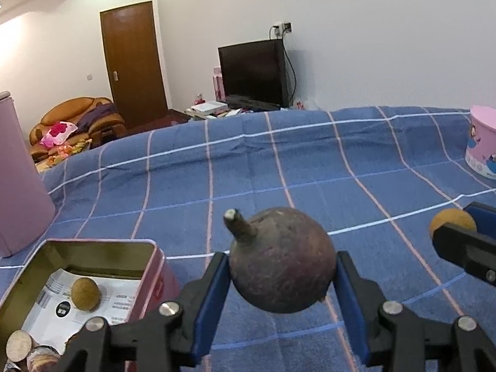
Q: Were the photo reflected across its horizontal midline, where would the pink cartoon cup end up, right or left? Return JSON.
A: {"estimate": "right"}
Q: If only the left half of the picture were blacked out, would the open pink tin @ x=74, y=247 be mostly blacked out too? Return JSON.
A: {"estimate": "yes"}
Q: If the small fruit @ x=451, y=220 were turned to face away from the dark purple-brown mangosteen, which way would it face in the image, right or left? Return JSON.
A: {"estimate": "right"}
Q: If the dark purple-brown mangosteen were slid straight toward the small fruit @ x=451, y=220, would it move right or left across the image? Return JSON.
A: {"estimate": "right"}
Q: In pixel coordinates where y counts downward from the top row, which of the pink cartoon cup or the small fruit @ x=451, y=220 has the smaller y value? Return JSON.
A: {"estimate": "the pink cartoon cup"}
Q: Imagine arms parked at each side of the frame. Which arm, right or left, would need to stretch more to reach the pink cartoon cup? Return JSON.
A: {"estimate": "left"}
